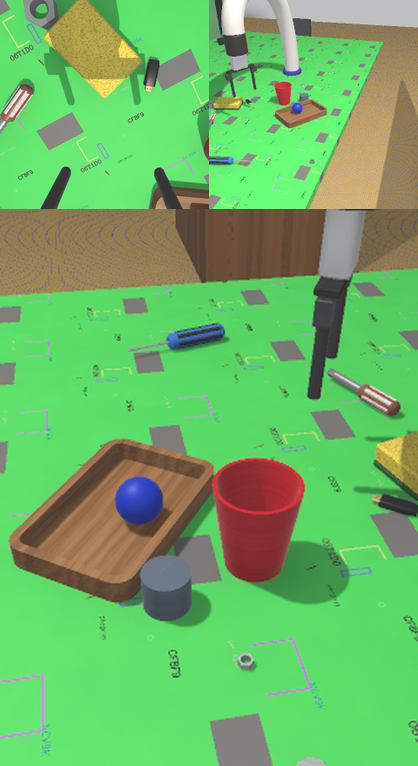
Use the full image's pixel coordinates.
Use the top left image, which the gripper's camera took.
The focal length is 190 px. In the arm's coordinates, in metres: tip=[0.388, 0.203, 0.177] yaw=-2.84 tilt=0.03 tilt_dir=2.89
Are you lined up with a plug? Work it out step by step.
Plug: at (151, 74)
Spot straight below the gripper: (111, 136)
Gap right in the picture ≈ 0.049 m
Gap up in the picture ≈ 0.083 m
Picture right, in the arm's axes = (cos(yaw), sin(yaw)) = (cos(-2.84), sin(-2.84)) = (-0.955, -0.297)
Picture up, in the arm's axes = (-sin(yaw), cos(yaw)) = (0.297, -0.955)
Move = gap right × picture right + gap up × picture up = 0.049 × (-0.955, -0.297) + 0.083 × (0.297, -0.955) = (-0.022, -0.094) m
New position = tip + move = (0.388, 0.203) + (-0.022, -0.094) = (0.366, 0.109) m
Length of the move = √((-0.022)² + (-0.094)²) = 0.097 m
Lined up (within 0.02 m)? 0.097 ≥ 0.02, so no
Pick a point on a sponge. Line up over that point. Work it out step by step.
Sponge: at (92, 47)
Spot straight below the gripper: (111, 136)
Gap right in the picture ≈ -0.022 m
Gap up in the picture ≈ 0.112 m
Picture right, in the arm's axes = (cos(yaw), sin(yaw)) = (cos(-2.84), sin(-2.84)) = (-0.955, -0.297)
Picture up, in the arm's axes = (-sin(yaw), cos(yaw)) = (0.297, -0.955)
Move = gap right × picture right + gap up × picture up = -0.022 × (-0.955, -0.297) + 0.112 × (0.297, -0.955) = (0.054, -0.100) m
New position = tip + move = (0.388, 0.203) + (0.054, -0.100) = (0.442, 0.103) m
Length of the move = √(0.054² + (-0.100)²) = 0.114 m
Lined up to begin with (within 0.02 m)? 0.114 ≥ 0.02, so no
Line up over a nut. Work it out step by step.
Nut: at (31, 14)
Spot straight below the gripper: (111, 136)
Gap right in the picture ≈ -0.089 m
Gap up in the picture ≈ 0.147 m
Picture right, in the arm's axes = (cos(yaw), sin(yaw)) = (cos(-2.84), sin(-2.84)) = (-0.955, -0.297)
Picture up, in the arm's axes = (-sin(yaw), cos(yaw)) = (0.297, -0.955)
Move = gap right × picture right + gap up × picture up = -0.089 × (-0.955, -0.297) + 0.147 × (0.297, -0.955) = (0.129, -0.114) m
New position = tip + move = (0.388, 0.203) + (0.129, -0.114) = (0.517, 0.089) m
Length of the move = √(0.129² + (-0.114)²) = 0.172 m
Lined up to begin with (within 0.02 m)? 0.172 ≥ 0.02, so no
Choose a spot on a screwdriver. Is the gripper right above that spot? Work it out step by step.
Screwdriver: at (10, 112)
Spot straight below the gripper: (111, 136)
Gap right in the picture ≈ -0.122 m
Gap up in the picture ≈ 0.036 m
Picture right, in the arm's axes = (cos(yaw), sin(yaw)) = (cos(-2.84), sin(-2.84)) = (-0.955, -0.297)
Picture up, in the arm's axes = (-sin(yaw), cos(yaw)) = (0.297, -0.955)
Move = gap right × picture right + gap up × picture up = -0.122 × (-0.955, -0.297) + 0.036 × (0.297, -0.955) = (0.127, 0.002) m
New position = tip + move = (0.388, 0.203) + (0.127, 0.002) = (0.515, 0.205) m
Length of the move = √(0.127² + 0.002²) = 0.127 m
Lined up (within 0.02 m)? 0.127 ≥ 0.02, so no
